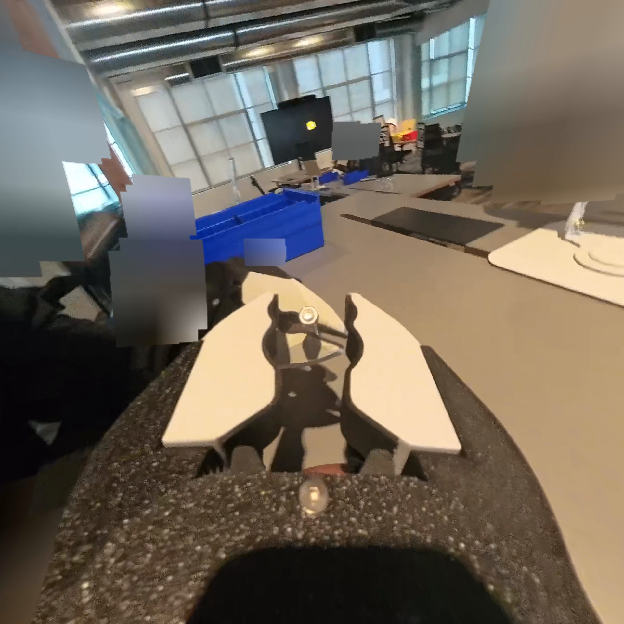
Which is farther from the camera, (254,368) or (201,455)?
(254,368)

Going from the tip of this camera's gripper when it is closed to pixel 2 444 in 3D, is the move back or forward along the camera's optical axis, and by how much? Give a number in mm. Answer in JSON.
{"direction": "forward", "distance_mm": 98}

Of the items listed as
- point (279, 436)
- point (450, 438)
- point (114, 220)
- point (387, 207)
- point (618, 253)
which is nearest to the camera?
point (450, 438)

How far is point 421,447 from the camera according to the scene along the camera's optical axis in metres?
0.061

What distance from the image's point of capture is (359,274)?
42.4 centimetres

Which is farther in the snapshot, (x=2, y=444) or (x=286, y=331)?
(x=2, y=444)

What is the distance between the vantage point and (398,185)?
8.697 feet

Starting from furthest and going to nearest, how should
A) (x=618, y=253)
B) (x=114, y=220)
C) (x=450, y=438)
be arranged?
(x=618, y=253) > (x=114, y=220) > (x=450, y=438)

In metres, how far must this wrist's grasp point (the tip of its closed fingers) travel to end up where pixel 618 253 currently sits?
0.386

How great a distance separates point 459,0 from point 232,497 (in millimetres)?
7968

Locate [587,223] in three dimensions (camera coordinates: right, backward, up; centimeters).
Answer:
(39.5, -37.6, 12.7)

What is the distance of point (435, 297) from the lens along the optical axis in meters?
0.332

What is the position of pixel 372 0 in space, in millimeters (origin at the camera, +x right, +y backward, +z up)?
(991, -4259, 5073)

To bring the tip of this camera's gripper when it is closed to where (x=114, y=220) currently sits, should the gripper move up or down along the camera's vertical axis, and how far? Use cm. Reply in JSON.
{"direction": "up", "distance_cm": 4.3}

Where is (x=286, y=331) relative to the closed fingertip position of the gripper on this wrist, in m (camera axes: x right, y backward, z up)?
(-0.015, -0.022, -0.023)

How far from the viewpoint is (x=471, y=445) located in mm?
61

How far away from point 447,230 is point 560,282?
216 mm

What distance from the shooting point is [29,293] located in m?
0.297

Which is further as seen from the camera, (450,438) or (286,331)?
(286,331)

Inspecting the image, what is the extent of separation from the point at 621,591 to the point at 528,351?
15.7 cm

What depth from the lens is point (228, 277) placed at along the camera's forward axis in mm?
206

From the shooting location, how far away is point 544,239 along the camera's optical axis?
37.0 centimetres

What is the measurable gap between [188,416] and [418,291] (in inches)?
13.26

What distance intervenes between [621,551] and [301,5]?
226.77 inches

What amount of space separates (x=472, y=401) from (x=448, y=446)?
1.7cm

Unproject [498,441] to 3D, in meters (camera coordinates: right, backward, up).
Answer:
(0.044, -0.062, -0.030)

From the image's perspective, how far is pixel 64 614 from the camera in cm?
3.6
